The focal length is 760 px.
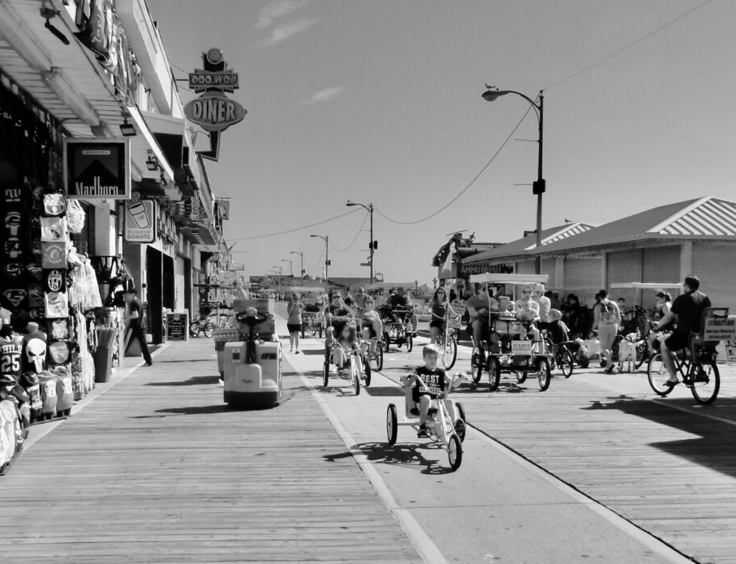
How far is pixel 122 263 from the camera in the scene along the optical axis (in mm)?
16299

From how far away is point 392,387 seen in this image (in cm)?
1345

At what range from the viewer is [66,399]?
9894mm

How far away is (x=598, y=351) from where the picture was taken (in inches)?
674

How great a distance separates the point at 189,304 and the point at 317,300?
7.22 metres

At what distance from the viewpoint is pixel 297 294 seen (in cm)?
2602

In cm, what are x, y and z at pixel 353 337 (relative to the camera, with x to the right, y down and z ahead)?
(-26, 98, 1340)

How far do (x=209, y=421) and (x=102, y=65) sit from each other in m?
4.61

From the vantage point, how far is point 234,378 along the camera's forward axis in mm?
10860

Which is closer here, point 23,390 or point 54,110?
point 23,390

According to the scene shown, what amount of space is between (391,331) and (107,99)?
13885mm

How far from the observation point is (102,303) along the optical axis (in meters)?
14.5

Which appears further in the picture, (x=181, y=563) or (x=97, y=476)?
(x=97, y=476)

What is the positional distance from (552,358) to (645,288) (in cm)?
731

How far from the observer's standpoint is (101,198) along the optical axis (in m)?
11.4

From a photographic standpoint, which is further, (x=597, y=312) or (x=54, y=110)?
(x=597, y=312)

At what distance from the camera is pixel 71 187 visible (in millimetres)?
11260

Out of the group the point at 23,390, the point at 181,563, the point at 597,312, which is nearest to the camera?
the point at 181,563

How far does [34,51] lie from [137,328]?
9.80 m

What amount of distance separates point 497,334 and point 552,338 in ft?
11.4

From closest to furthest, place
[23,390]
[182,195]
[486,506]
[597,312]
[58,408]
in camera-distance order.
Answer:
[486,506] → [23,390] → [58,408] → [597,312] → [182,195]

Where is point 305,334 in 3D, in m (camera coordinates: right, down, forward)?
(-2.77, 2.35, 33.62)

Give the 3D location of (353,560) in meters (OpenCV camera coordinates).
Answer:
(-0.09, 1.72, 4.64)
